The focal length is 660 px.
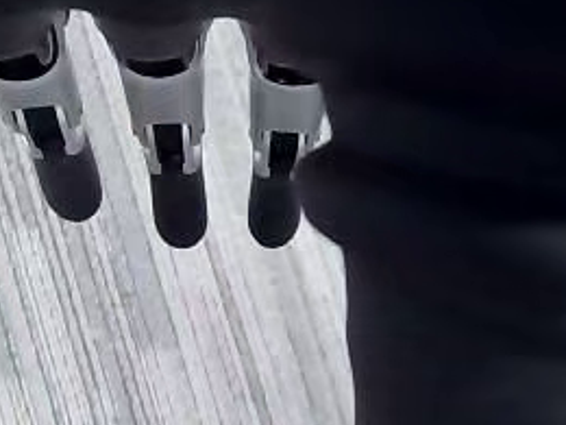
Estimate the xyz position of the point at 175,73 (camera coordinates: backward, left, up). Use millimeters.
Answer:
(-136, 21, 26)

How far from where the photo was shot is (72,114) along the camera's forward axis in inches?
5.80

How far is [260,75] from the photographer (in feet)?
0.446

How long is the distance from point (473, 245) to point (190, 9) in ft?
0.136

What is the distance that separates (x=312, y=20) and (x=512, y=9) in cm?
1.9

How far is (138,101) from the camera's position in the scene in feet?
0.480

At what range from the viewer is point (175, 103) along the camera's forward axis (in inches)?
5.76

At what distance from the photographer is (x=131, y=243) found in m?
0.464

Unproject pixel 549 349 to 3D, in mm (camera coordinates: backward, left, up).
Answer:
(-59, -24, -12)

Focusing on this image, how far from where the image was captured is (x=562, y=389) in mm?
60

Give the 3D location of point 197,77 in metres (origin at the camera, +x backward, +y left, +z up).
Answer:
(-0.142, 0.017, 0.026)

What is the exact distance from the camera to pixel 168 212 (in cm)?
17.5

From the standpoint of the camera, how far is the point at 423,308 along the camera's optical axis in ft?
0.208

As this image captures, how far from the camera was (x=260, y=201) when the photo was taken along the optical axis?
0.542 feet
